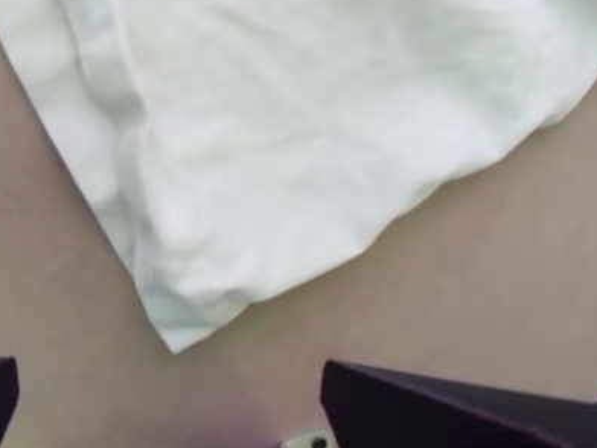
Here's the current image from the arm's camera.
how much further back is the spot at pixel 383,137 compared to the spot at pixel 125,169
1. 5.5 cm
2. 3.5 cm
2
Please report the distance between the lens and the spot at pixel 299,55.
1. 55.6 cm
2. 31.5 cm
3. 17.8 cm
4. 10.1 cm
3
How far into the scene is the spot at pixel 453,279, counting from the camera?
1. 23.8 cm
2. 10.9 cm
1
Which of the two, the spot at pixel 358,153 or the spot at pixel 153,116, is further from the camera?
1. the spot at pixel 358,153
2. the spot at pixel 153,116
1
